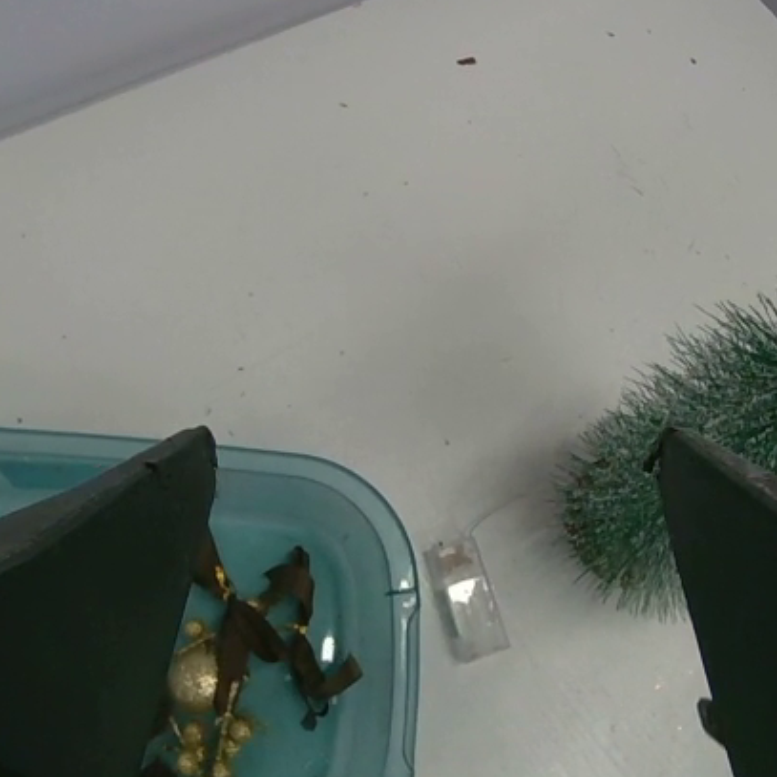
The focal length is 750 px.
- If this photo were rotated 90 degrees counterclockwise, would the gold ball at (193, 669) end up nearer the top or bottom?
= bottom
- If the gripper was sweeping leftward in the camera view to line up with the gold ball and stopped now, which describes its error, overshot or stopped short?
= stopped short
